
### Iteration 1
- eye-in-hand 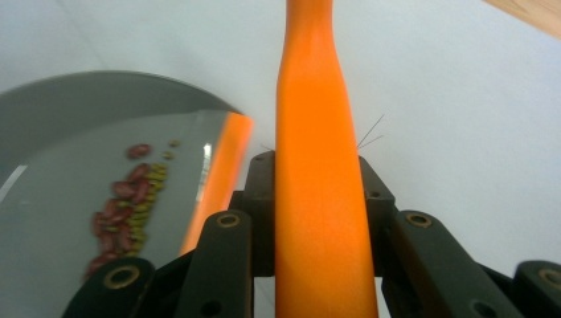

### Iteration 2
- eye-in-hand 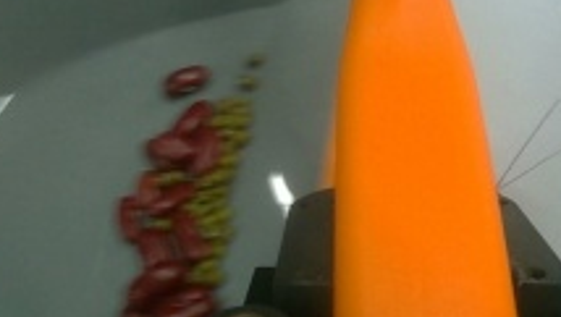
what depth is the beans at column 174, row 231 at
161mm
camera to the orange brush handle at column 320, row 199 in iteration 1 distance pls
74mm
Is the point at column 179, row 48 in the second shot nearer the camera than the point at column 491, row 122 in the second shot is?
no
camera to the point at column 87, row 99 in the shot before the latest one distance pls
191mm
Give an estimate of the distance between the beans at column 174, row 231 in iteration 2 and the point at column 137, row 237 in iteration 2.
11mm
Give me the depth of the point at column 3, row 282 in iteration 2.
165mm
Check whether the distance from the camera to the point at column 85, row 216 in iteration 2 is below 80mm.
no
